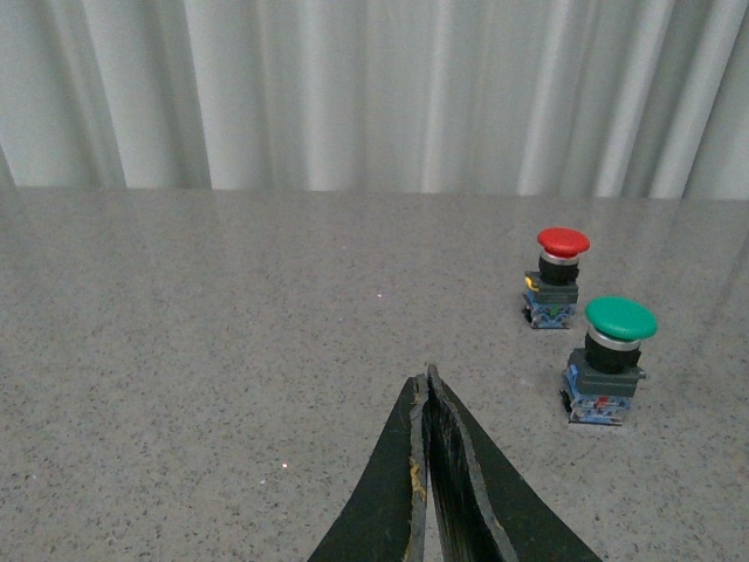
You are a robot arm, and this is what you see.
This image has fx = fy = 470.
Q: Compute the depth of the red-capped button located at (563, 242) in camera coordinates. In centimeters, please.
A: 34.8 cm
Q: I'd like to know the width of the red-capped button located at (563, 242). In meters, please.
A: 0.035 m
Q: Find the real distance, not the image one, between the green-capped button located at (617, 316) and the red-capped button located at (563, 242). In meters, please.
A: 0.101 m
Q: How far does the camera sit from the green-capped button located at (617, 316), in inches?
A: 10.2 in
